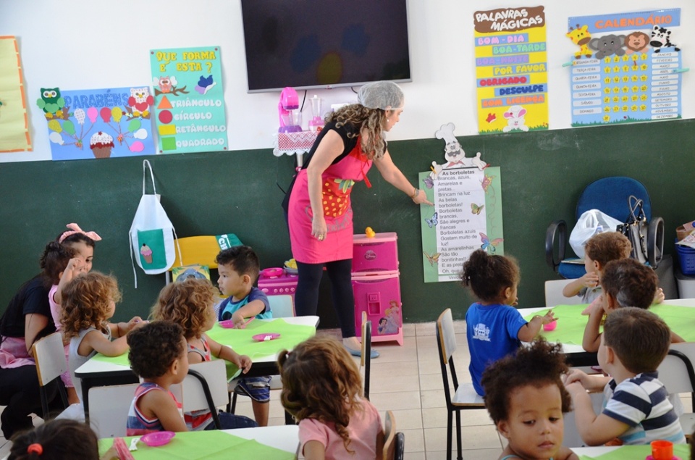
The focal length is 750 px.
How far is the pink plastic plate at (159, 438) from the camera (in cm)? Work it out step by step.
Edge pixels: (140, 439), (174, 437)
True size ≈ 8.9 cm
Size in pixels = √((174 − 140)² + (439 − 437)²) = 34 px
Depth = focal length × true size ÷ size in pixels = 750 × 8.9 ÷ 34 = 196.3 cm
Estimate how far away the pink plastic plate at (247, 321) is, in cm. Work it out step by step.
Edge pixels: (218, 323), (255, 318)
True size ≈ 16.3 cm
Size in pixels = √((255 − 218)² + (323 − 318)²) = 37 px
Depth = focal length × true size ÷ size in pixels = 750 × 16.3 ÷ 37 = 330.4 cm
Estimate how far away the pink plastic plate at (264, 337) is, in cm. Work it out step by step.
Edge pixels: (252, 338), (280, 334)
True size ≈ 11.0 cm
Size in pixels = √((280 − 252)² + (338 − 334)²) = 28 px
Depth = focal length × true size ÷ size in pixels = 750 × 11.0 ÷ 28 = 294.6 cm
